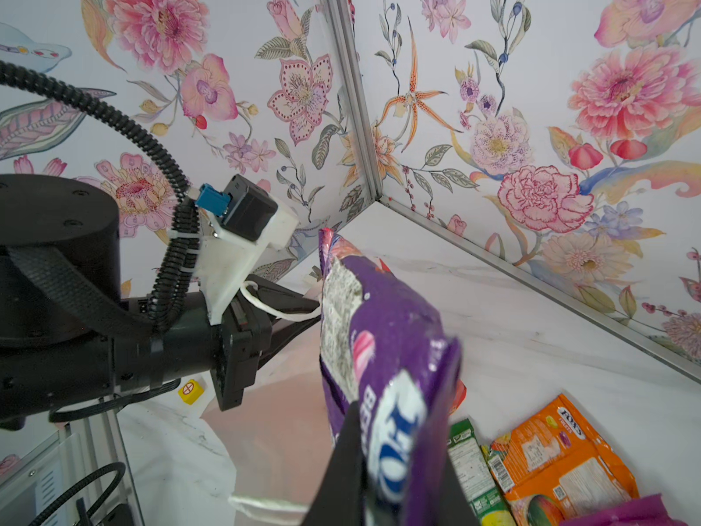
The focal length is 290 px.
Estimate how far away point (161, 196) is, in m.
0.511
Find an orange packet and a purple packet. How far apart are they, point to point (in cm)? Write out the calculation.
Orange packet: pixel (562, 475), depth ≈ 38.4 cm
Purple packet: pixel (404, 393), depth ≈ 5.8 cm
Difference in the image plane ≈ 33.3 cm
Depth difference = 38.4 - 5.8 = 32.6 cm
Distance = sqrt(difference in the image plane^2 + depth difference^2) = sqrt(33.3^2 + 32.6^2) = 46.6 cm
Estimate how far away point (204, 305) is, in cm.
21.1
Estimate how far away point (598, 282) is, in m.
0.537
